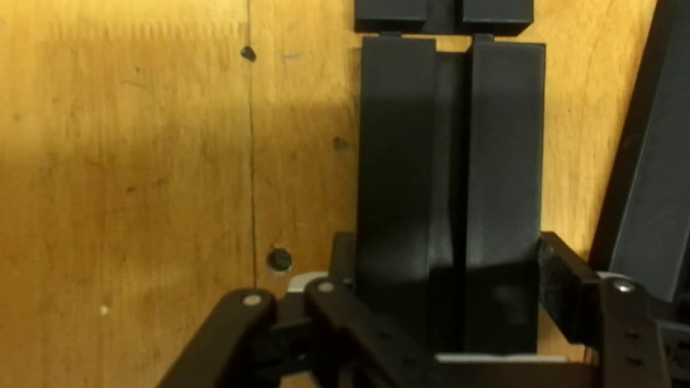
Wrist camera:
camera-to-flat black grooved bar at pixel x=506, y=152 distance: 15.4 cm
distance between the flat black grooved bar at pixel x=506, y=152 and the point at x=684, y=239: 7.5 cm
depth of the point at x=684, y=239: 16.1 cm
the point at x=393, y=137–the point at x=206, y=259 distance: 8.2 cm
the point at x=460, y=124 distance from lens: 16.2 cm
